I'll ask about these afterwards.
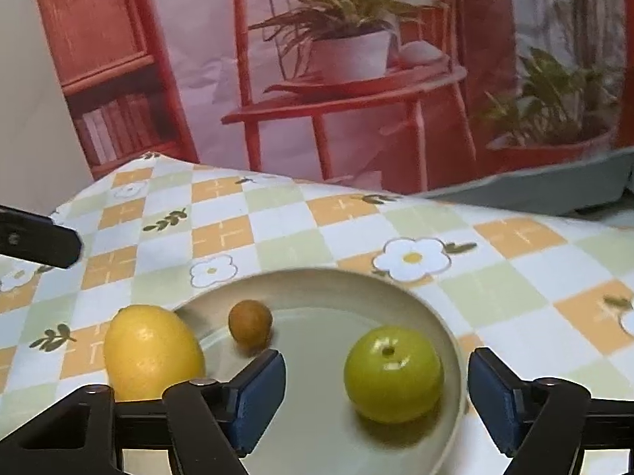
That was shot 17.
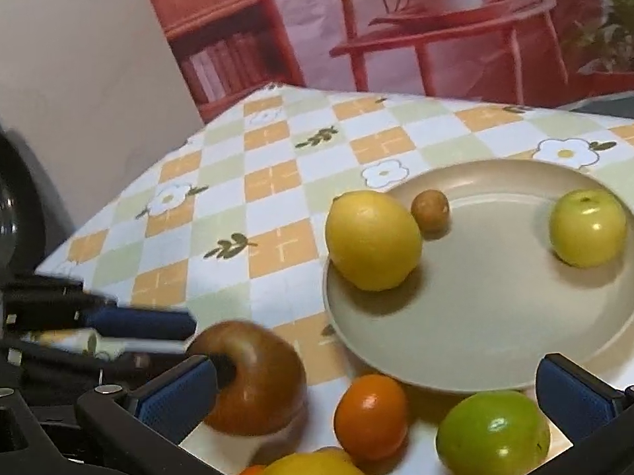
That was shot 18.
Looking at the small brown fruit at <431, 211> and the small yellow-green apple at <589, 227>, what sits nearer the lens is the small yellow-green apple.
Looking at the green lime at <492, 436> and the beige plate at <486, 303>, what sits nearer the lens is the green lime.
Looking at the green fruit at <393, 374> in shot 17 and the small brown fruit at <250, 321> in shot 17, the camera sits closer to the green fruit.
